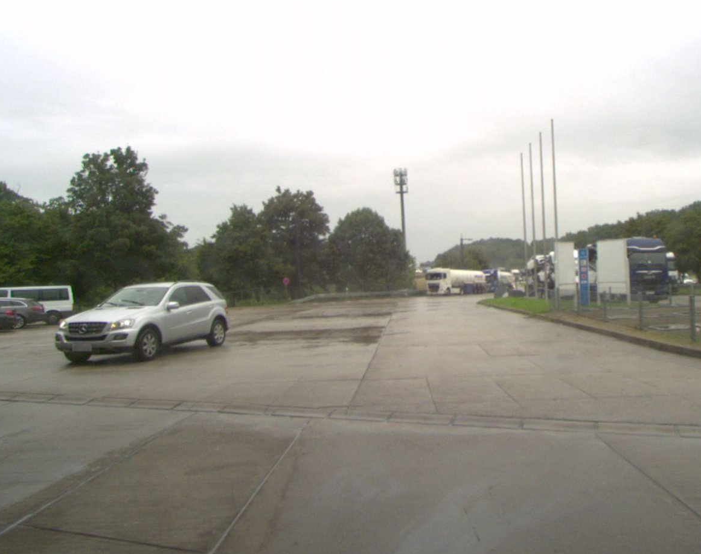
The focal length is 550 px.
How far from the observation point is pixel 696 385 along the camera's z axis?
7536 millimetres

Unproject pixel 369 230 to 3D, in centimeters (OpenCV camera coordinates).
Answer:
(258, -549, 6533)

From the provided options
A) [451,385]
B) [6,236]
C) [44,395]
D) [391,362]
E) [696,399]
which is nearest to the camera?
[696,399]

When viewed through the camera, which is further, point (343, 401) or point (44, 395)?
point (44, 395)

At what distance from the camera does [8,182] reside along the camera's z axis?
82.8 meters

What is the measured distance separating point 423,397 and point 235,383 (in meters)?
3.61

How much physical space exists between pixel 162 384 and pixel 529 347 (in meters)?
8.13

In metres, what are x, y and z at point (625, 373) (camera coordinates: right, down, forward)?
(4.75, 1.66, 8.87)

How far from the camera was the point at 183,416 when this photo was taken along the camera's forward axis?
7.47m

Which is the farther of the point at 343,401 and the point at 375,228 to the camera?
the point at 375,228

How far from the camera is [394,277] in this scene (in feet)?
227

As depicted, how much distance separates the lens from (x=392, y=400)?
7753mm

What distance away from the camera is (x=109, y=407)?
840cm

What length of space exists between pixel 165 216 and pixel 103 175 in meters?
5.98

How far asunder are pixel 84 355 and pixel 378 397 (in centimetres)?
696

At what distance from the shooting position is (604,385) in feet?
26.0

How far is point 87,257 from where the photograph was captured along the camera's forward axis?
44.1 metres

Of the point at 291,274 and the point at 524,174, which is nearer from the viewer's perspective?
the point at 524,174

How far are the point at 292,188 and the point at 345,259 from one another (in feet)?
33.2

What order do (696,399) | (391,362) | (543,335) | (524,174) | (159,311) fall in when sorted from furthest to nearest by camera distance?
(524,174), (543,335), (159,311), (391,362), (696,399)

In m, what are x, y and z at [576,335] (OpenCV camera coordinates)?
(6.49, 1.68, 14.97)

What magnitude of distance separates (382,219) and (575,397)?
201 ft

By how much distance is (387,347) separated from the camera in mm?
14282
